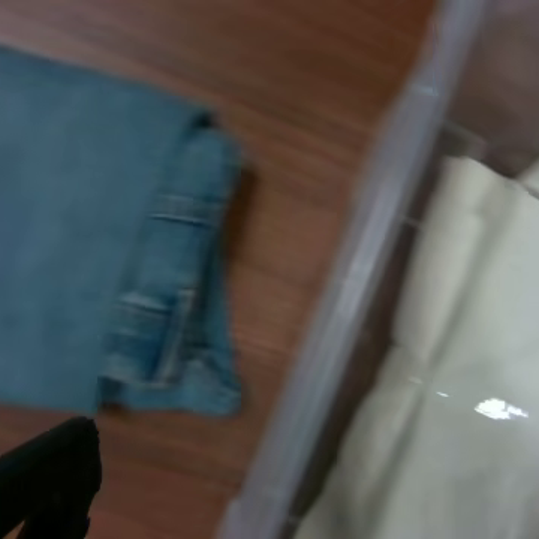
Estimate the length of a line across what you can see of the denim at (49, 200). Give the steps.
Real size ≈ 17.5 cm
Edges: (49, 62), (49, 407)
Size in pixels = 407 − 62 = 345 px
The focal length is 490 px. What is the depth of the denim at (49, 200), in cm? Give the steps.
Depth = focal length × real size ÷ size in pixels = 490 × 17.5 ÷ 345 = 24.9 cm
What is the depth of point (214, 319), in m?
0.295
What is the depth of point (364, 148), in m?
0.323
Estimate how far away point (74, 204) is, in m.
0.238
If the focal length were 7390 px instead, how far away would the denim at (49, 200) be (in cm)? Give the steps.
Depth = focal length × real size ÷ size in pixels = 7390 × 17.5 ÷ 345 = 374.9 cm
